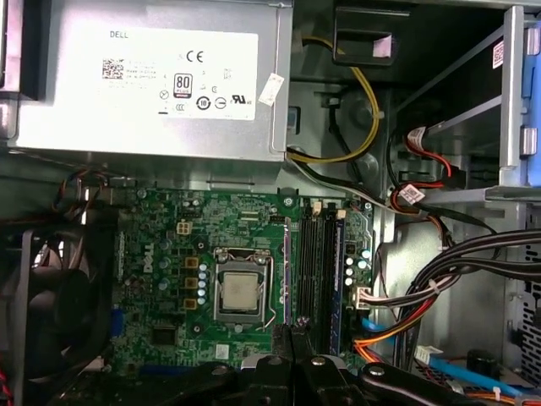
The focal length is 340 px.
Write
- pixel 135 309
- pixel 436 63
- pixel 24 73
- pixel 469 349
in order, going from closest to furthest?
1. pixel 24 73
2. pixel 436 63
3. pixel 135 309
4. pixel 469 349

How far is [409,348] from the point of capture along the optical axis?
0.250 meters

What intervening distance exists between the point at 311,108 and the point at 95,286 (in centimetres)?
23.5

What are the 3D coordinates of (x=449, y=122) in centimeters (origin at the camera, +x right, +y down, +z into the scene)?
(12.0, -5.7, 22.2)

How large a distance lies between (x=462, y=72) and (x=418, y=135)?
5.2cm

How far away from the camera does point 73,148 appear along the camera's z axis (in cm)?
16.0

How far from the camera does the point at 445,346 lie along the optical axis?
1.061 feet

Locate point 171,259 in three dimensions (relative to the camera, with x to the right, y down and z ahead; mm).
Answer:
(-88, 46, 301)

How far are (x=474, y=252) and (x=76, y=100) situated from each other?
26.9 centimetres

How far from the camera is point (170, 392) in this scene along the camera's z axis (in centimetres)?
8.8

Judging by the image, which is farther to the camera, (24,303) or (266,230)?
(266,230)

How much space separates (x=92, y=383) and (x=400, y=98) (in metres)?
0.363

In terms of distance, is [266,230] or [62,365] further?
[266,230]

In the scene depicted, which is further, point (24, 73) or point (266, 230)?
point (266, 230)

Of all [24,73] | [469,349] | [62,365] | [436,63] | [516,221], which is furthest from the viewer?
[469,349]

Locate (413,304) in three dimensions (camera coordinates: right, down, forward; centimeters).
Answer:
(11.0, 7.3, 25.3)

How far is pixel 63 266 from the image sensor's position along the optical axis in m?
0.197

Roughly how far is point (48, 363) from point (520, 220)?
1.130ft

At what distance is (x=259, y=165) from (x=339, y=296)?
0.147 m

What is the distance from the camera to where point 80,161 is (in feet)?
0.647

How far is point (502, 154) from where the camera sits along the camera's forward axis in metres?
0.162

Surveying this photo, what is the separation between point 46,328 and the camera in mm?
181

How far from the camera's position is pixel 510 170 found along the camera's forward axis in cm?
16.2
